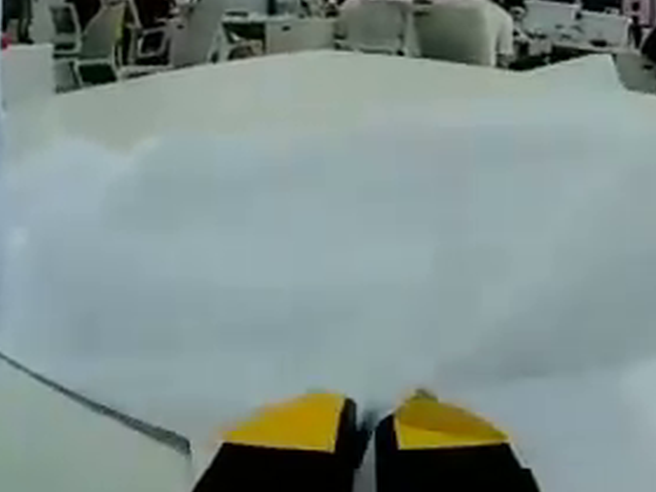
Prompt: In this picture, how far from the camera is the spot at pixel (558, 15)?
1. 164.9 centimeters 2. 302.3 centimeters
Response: 2

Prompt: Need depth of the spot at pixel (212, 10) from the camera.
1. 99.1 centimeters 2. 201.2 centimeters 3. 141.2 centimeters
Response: 2

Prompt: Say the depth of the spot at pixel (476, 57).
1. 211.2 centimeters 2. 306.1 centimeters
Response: 1

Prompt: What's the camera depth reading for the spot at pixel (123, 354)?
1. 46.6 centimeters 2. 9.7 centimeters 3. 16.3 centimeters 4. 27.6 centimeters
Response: 3

